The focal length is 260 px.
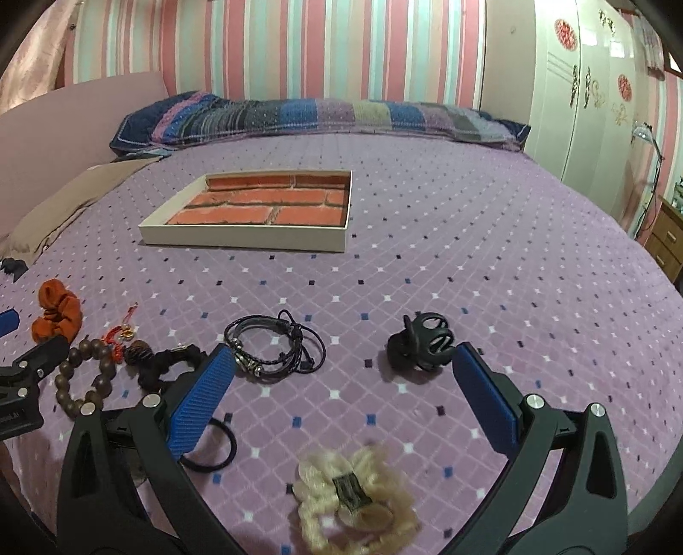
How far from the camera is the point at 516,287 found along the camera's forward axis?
0.940 ft

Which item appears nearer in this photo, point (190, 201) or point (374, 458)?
point (374, 458)

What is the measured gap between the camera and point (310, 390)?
0.623 ft

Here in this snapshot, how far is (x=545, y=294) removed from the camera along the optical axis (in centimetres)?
27.5

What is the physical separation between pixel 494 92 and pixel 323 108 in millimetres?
1227

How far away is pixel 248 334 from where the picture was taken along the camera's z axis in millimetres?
229

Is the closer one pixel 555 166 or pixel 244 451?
pixel 244 451

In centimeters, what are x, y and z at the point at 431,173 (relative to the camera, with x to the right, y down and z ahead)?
(23.4, -25.2, 62.0)

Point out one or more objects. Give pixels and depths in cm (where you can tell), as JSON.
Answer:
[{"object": "black hair tie", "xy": [214, 448]}, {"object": "cord bracelet", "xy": [275, 344]}, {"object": "cream scrunchie", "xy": [357, 498], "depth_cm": 11.5}]

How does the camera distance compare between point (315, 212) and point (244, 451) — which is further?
point (315, 212)

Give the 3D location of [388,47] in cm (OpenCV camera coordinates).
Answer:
(31.3, -147.0, 123.9)

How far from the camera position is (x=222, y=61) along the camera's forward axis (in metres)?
1.220

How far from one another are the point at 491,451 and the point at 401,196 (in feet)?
1.495

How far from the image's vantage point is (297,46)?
122.4 cm

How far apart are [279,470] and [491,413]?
0.475 feet

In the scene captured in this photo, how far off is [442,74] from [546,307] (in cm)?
183.0

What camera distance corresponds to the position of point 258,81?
1356 millimetres

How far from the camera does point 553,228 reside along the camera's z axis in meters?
0.435
